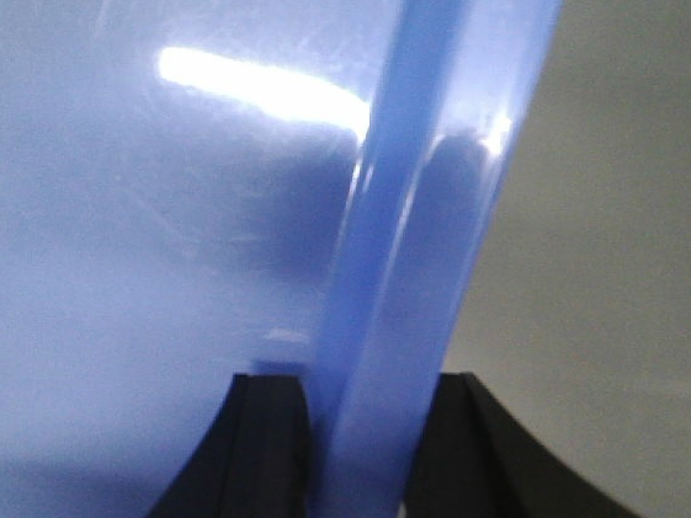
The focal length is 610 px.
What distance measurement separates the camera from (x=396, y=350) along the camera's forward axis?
9.6cm

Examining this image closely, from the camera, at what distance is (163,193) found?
130 mm

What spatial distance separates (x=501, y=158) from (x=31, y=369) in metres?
0.11

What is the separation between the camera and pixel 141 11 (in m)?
0.12

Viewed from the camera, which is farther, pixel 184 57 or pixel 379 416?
pixel 184 57

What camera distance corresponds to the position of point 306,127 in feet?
0.42

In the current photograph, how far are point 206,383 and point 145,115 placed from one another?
6.1cm

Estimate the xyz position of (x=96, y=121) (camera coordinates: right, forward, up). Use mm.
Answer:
(-51, 126, 28)

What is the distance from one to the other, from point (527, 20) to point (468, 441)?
62mm

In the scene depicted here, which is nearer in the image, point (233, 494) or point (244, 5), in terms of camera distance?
point (233, 494)

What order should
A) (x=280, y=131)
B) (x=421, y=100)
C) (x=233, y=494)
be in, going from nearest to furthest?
(x=233, y=494) < (x=421, y=100) < (x=280, y=131)

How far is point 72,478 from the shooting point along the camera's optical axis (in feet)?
0.47

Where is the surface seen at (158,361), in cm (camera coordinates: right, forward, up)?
(-4.2, 13.9, -2.3)

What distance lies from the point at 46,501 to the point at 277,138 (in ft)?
0.33

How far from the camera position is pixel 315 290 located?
0.446ft

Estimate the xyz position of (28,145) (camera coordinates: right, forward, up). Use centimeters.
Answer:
(-6.5, 12.6, 2.3)

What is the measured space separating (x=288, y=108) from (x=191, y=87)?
0.79 inches

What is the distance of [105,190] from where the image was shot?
0.13 metres

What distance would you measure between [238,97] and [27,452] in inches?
3.72

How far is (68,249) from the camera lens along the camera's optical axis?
0.13 metres

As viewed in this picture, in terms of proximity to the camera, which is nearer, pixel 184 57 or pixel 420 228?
pixel 420 228

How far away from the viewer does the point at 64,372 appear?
0.14 metres

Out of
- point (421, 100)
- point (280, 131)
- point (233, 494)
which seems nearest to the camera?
point (233, 494)
